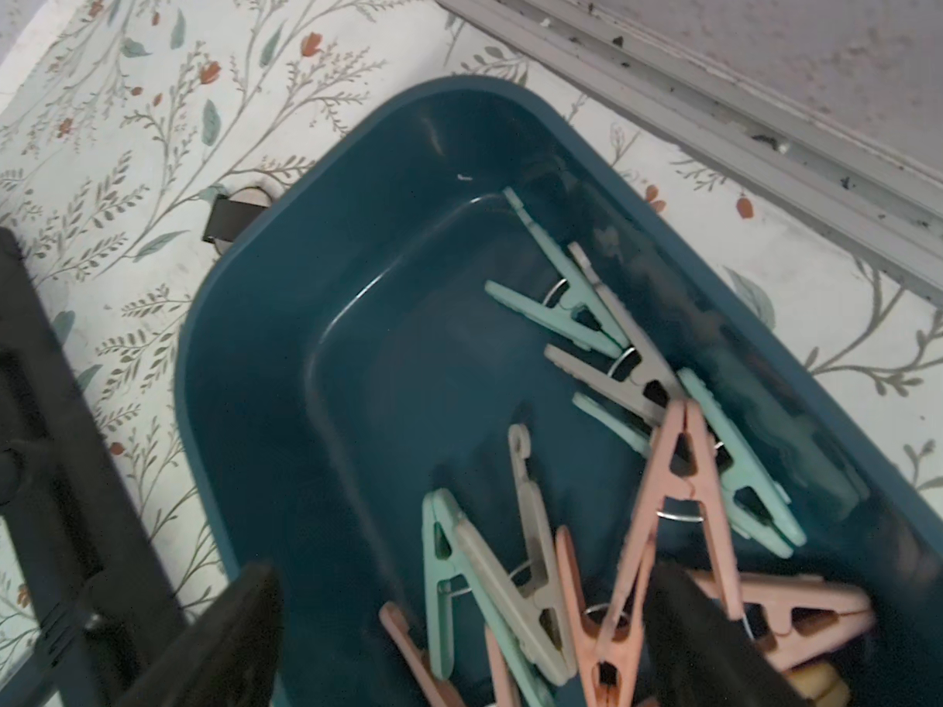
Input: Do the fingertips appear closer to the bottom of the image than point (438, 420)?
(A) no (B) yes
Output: (B)
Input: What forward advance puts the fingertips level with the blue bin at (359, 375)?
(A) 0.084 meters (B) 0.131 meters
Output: (B)
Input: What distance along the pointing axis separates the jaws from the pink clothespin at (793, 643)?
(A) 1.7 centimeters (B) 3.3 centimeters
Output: (B)
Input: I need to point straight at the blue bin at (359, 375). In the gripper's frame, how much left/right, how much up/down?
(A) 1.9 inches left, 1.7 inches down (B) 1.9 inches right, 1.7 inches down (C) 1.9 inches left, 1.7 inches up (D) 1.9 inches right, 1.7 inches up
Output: (A)
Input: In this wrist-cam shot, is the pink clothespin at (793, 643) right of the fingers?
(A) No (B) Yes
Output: (B)
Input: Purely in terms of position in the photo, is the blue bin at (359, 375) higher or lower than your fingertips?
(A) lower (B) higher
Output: (B)
